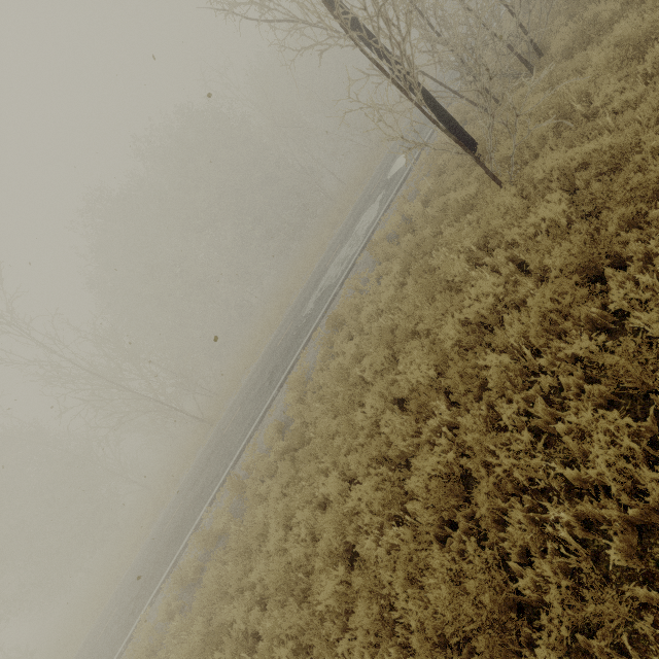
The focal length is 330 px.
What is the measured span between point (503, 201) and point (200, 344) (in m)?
30.4

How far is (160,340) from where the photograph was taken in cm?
3397

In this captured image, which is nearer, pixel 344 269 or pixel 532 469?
pixel 532 469

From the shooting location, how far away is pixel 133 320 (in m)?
31.2

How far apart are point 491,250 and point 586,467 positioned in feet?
14.4

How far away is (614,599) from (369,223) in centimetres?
1451

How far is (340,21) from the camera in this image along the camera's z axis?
552cm

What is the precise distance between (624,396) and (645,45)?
6693mm

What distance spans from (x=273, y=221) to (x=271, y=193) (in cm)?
275

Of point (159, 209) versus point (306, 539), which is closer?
point (306, 539)

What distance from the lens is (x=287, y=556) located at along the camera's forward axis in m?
6.41

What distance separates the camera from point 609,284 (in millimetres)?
4289

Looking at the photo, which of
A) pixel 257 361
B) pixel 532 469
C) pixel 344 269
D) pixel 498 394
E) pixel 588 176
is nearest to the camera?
pixel 532 469

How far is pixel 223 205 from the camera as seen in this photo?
30609 millimetres

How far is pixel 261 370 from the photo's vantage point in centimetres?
1700

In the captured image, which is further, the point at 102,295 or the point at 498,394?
the point at 102,295

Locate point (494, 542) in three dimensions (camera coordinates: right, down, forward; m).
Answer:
(1.81, 2.33, 3.61)

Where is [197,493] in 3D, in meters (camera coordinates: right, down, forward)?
(-5.65, 7.02, 14.08)

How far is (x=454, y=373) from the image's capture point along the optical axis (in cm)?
531

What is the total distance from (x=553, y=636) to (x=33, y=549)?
3421cm

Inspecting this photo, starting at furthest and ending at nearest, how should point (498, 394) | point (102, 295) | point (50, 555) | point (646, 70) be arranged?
point (102, 295), point (50, 555), point (646, 70), point (498, 394)

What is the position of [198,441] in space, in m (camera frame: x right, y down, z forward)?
(-8.54, 7.26, 21.42)
